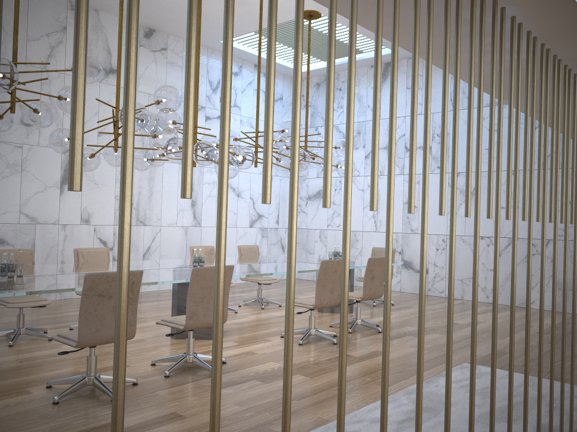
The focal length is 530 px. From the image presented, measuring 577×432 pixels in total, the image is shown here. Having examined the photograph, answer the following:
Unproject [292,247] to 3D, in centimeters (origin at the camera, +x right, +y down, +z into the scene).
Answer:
(1, 8, 134)

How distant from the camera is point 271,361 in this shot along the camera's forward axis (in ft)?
17.6

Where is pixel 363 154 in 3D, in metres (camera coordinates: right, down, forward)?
(1.71, -1.39, 11.92)

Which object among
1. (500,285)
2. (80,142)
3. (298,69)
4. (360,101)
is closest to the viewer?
(80,142)

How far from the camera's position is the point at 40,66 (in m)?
8.44

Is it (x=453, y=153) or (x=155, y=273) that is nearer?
(x=453, y=153)

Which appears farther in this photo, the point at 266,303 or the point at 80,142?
the point at 266,303

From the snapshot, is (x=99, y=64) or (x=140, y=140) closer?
(x=99, y=64)

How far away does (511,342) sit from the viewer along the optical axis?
2595mm

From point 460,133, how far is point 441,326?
451 centimetres

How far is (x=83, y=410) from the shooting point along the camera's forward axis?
3836 millimetres

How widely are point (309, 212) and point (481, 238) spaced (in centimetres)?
428

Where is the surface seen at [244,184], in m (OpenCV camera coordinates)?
(-0.99, -0.70, 11.87)

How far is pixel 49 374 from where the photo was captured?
467cm

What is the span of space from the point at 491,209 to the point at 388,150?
0.88 meters

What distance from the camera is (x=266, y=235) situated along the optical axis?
1243cm

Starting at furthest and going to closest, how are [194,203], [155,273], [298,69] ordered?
[194,203] > [155,273] > [298,69]

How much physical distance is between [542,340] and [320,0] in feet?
7.19

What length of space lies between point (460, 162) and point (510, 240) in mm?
1795

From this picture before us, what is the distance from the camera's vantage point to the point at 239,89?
1169 centimetres

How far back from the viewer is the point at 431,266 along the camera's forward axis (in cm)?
1076

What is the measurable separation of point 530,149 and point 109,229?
8000 mm

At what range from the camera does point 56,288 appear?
4.16 meters
